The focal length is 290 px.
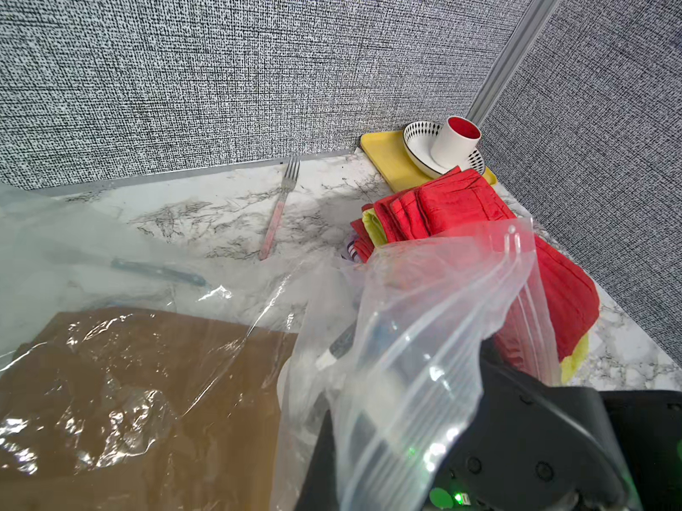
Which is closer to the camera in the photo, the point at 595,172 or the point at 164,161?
the point at 164,161

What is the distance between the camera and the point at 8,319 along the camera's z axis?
0.295m

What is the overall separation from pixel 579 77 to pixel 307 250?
65.5cm

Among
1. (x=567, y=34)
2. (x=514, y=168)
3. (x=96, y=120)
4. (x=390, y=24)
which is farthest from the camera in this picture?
(x=514, y=168)

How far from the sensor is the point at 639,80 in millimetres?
535

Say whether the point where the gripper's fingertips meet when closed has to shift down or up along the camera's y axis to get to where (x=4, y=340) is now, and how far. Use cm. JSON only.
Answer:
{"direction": "down", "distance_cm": 3.0}

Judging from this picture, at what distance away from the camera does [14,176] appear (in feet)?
1.265

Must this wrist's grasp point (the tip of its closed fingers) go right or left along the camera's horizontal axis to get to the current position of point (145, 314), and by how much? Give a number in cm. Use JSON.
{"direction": "left", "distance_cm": 22.8}

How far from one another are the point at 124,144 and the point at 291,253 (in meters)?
0.300

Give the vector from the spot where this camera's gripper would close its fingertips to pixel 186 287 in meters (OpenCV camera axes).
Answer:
(-0.200, -0.013, 0.273)

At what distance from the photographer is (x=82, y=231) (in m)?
0.368

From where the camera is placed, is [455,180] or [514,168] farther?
[514,168]

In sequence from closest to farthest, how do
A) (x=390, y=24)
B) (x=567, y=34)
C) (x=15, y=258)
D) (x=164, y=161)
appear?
(x=15, y=258) → (x=164, y=161) → (x=390, y=24) → (x=567, y=34)

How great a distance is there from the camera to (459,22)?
0.582m

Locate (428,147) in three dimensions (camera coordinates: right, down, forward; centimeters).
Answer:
(21.1, -24.4, 69.6)

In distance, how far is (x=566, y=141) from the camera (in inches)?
25.30

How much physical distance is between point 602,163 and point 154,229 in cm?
83.9

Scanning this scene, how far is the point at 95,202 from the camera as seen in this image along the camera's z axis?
0.400 metres

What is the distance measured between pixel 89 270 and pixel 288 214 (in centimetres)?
27.4

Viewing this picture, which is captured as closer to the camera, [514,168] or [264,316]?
[264,316]

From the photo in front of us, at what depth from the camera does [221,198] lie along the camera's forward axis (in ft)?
1.518

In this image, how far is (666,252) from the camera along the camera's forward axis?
21.69 inches

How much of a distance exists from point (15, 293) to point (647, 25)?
101.0 centimetres

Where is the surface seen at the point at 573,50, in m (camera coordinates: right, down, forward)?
(0.475, -0.394, 0.602)

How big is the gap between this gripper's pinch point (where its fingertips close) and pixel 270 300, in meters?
0.310

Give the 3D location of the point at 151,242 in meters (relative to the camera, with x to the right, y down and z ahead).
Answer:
(-0.261, -0.016, 0.386)

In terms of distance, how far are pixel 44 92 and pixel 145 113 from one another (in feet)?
0.350
